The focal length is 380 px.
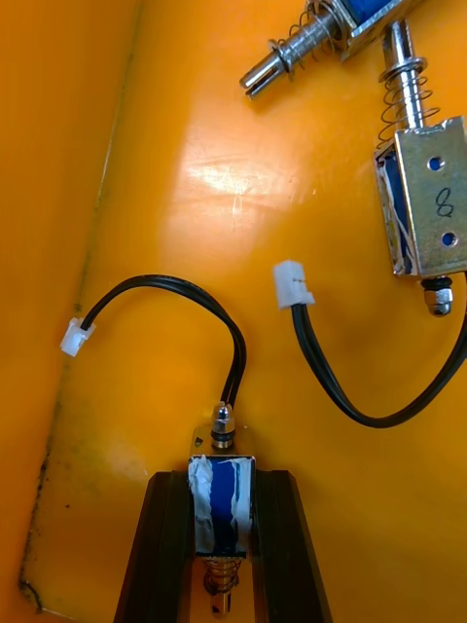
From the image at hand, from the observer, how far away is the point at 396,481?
0.101m

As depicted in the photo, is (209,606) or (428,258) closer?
(428,258)

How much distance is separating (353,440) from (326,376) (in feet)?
0.146

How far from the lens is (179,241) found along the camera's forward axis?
0.098 m

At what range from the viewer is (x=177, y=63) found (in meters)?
0.093

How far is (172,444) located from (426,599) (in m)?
0.082

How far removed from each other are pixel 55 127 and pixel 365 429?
102mm

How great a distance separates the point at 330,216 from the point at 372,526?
84mm

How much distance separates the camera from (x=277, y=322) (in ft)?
0.323

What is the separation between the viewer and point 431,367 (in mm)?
96

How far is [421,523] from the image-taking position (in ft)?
0.334

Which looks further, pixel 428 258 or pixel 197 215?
pixel 197 215

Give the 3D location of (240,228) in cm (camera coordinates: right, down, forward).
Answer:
(0.4, -1.9, 9.6)

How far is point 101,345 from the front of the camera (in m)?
0.104

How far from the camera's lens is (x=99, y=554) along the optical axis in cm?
11.3

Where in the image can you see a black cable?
[175,285]

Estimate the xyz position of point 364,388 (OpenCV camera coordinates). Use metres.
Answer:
(0.036, 0.022, 0.099)
